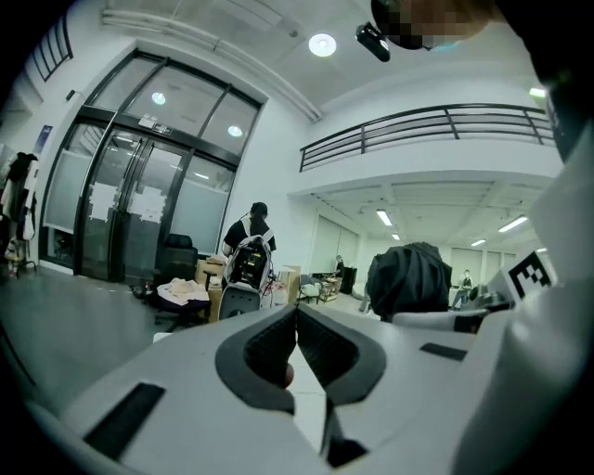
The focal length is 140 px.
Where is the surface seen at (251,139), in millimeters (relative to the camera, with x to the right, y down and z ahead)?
(-897, -1912, 2370)

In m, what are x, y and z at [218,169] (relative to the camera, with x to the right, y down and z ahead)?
(-1.476, -1.272, 2.306)

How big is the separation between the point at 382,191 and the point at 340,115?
210.7 cm

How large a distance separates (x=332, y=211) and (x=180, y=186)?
12.737ft

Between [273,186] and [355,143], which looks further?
[273,186]

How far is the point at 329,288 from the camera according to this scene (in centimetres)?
388.4

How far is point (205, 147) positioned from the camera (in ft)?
6.581

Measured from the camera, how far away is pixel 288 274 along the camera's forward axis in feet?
8.047

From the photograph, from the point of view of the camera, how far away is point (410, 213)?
2995 mm

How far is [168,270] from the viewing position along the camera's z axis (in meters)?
1.304

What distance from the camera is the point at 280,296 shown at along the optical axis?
6.820 ft

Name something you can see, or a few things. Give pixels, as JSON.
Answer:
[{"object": "umbrella", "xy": [408, 279]}]

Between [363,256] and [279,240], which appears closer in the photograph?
[279,240]

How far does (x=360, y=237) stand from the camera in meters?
5.572

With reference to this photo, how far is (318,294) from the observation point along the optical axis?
122.72 inches

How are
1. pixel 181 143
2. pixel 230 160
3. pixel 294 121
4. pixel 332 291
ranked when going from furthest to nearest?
pixel 332 291, pixel 294 121, pixel 230 160, pixel 181 143

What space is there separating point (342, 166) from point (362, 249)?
14.112 ft

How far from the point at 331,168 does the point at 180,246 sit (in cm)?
264.9
